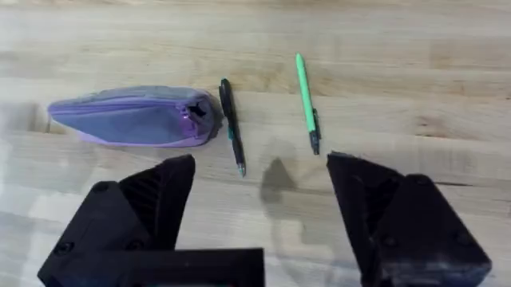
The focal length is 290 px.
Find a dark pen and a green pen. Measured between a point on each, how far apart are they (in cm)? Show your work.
Dark pen: at (231, 123), depth ≈ 42.2 cm
Green pen: at (306, 100), depth ≈ 40.4 cm
Gap across the image ≈ 10.9 cm
Depth gap = 42.2 - 40.4 = 1.8 cm
Total distance = √(gap across the image² + depth gap²) = √(10.9² + 1.8²) = 11.0 cm
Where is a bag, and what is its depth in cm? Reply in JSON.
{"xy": [132, 116], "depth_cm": 36.4}
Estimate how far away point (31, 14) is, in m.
0.522
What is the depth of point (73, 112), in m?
0.371
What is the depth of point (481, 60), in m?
0.376
